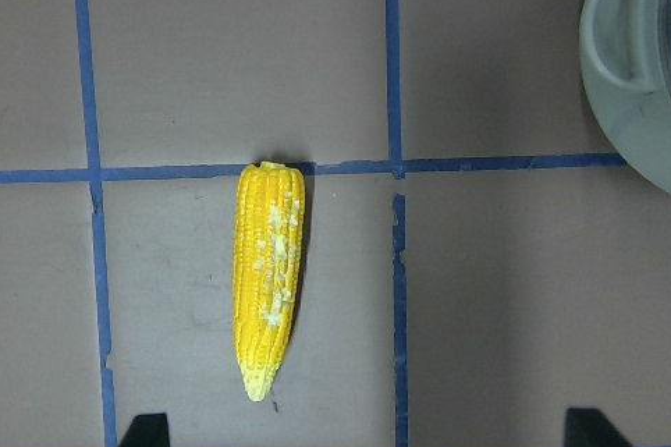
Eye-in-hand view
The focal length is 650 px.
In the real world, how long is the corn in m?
0.182 metres
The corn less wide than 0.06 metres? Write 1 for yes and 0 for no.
1
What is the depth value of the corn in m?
0.462 metres
